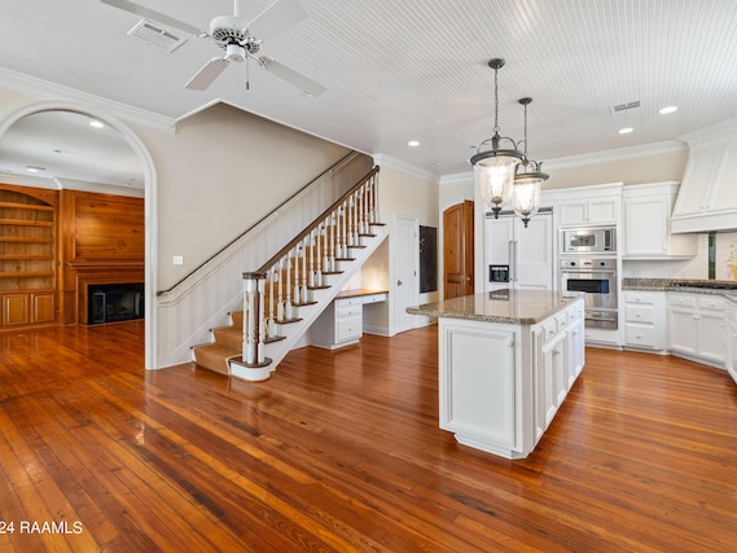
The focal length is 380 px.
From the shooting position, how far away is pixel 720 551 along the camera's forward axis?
158cm

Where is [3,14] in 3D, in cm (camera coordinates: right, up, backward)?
(-249, 179, -267)

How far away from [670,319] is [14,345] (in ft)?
30.6

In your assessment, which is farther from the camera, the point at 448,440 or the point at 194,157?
the point at 194,157

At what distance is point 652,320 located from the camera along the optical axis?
4843mm

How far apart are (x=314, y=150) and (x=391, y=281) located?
8.30 feet

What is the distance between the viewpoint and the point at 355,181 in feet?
23.2

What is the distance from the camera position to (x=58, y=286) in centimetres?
774

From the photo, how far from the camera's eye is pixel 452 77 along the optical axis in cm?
346

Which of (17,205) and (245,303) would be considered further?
(17,205)

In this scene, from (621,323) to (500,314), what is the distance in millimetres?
3726

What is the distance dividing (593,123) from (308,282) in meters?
4.11

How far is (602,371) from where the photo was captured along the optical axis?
166 inches

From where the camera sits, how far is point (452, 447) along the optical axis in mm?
2570

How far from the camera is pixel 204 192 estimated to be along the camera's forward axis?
4930 mm

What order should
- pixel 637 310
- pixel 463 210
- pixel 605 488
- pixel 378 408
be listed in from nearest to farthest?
pixel 605 488, pixel 378 408, pixel 637 310, pixel 463 210

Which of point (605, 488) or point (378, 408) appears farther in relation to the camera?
point (378, 408)

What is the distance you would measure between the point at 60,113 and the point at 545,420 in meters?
6.06

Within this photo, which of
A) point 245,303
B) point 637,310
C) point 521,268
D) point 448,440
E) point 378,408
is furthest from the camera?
point 521,268

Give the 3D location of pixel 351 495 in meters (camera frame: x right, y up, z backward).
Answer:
(-0.09, -1.19, -2.05)

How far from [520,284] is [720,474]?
383 centimetres

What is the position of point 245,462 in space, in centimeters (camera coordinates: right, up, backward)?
(-77, -118, -241)

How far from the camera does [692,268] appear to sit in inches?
196
